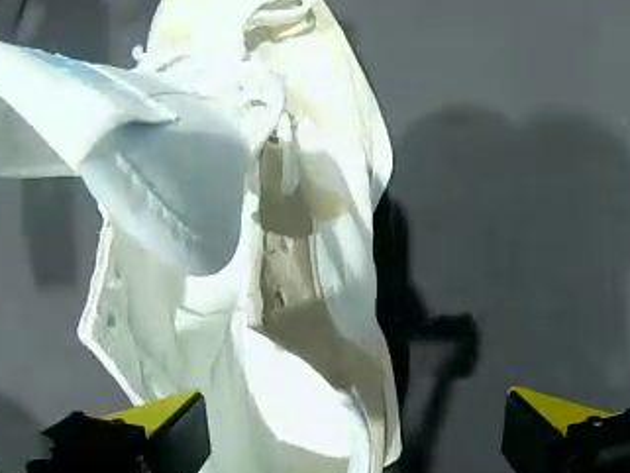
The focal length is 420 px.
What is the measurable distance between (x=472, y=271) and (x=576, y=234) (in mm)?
62

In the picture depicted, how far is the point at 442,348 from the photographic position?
0.20 metres

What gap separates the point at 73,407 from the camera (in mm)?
242

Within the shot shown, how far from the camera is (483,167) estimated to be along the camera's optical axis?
0.20m

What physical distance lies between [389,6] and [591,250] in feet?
0.57

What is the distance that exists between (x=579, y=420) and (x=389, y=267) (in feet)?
0.46

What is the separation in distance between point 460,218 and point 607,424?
145 mm

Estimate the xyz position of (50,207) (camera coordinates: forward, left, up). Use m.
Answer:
(0.241, 0.181, 0.021)

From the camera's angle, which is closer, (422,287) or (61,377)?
(422,287)

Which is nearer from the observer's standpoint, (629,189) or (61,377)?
(629,189)

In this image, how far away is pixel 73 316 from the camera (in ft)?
0.79

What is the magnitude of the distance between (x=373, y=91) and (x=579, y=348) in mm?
179

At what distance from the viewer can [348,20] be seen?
8.19 inches

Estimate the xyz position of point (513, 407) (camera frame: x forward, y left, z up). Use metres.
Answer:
(0.094, -0.052, -0.045)

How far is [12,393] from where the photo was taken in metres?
0.26

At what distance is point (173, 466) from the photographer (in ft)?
0.27

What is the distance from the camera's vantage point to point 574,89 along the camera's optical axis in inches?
7.38

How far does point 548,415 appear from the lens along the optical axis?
7.9 cm

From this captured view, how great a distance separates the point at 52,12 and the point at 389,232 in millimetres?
304

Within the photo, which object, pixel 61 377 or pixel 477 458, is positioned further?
pixel 61 377

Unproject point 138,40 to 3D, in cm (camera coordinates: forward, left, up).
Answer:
(22.9, 11.6, 12.5)
